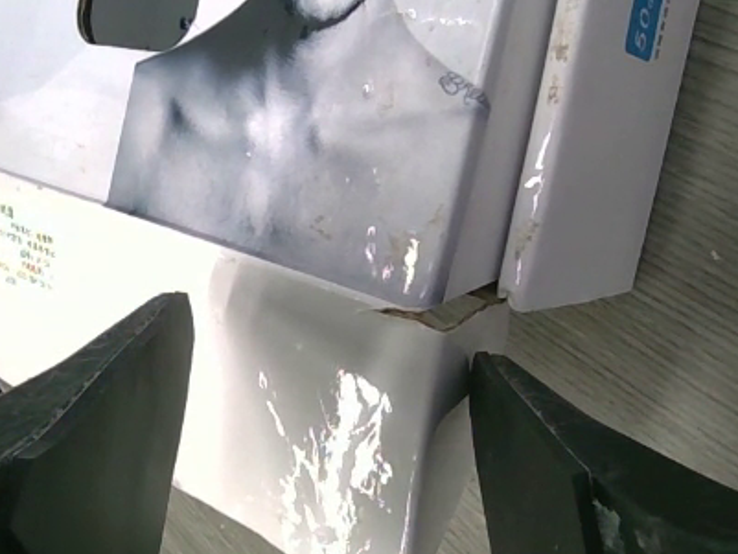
The segment joining the surface at (302, 473) and the surface at (396, 323) has a length of 3.9 centimetres.
The surface at (151, 518) and the surface at (622, 214) sit about 11.3 centimetres from each other.
The surface at (470, 19) is at a depth of 12.8 centimetres.
Along the camera's viewing axis, the surface at (199, 273) is 16.2 centimetres out.
